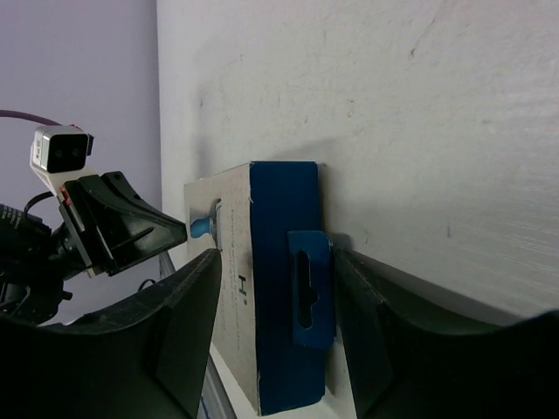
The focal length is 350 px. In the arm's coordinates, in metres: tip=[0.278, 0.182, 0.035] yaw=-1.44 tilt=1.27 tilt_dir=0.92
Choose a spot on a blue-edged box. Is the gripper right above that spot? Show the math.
Blue-edged box: at (255, 211)
Spot straight below the gripper: (271, 251)
Error right in the image ≈ -0.003 m
Error up in the image ≈ 0.017 m
Image right, in the arm's axes = (cos(yaw), sin(yaw)) = (cos(-1.44), sin(-1.44)) = (0.130, -0.991)
Image up, in the arm's axes = (-sin(yaw), cos(yaw)) = (0.991, 0.130)
Move = error right · image right + error up · image up = -0.003 · (0.130, -0.991) + 0.017 · (0.991, 0.130) = (0.016, 0.005) m
Target = tip + move = (0.278, 0.182) + (0.016, 0.005) = (0.294, 0.187) m
Length of the move = √(0.016² + 0.005²) = 0.017 m
Lined up (within 0.02 m)? 0.017 < 0.02, so yes
